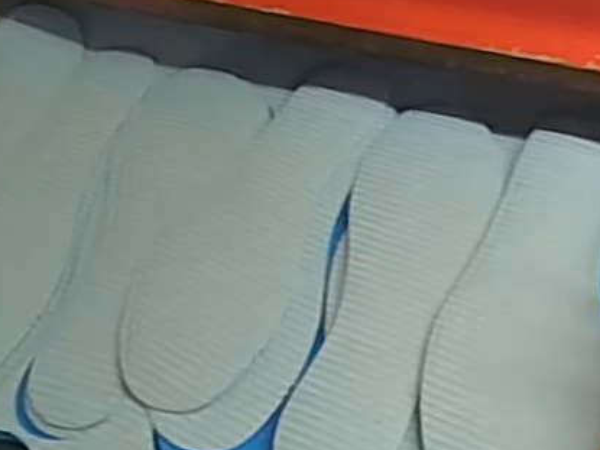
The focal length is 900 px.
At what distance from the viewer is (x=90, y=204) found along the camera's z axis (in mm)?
577

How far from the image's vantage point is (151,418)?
0.483m

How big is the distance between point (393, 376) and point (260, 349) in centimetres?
7.5

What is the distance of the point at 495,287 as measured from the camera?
1.618 ft

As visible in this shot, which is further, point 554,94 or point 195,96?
point 195,96

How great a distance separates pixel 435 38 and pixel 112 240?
23.2cm

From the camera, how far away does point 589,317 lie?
1.577 feet

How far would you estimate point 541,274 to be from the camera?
0.496 metres

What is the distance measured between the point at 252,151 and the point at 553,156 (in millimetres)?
190

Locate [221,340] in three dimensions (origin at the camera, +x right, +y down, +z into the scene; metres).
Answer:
(-0.042, 0.064, 0.501)

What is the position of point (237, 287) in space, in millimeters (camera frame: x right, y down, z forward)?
(-35, 36, 525)

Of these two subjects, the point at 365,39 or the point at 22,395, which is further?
the point at 365,39

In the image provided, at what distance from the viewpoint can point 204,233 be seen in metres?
0.555

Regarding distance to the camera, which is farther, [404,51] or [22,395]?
[404,51]

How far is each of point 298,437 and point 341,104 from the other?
0.233m

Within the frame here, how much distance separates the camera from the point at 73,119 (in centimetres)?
60.3

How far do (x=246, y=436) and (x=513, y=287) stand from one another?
166 millimetres

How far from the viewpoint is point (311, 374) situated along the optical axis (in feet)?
1.593

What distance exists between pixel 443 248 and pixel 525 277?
49 mm

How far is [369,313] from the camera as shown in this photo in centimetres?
49.8

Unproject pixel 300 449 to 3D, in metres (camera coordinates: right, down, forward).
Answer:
(0.001, 0.115, 0.462)
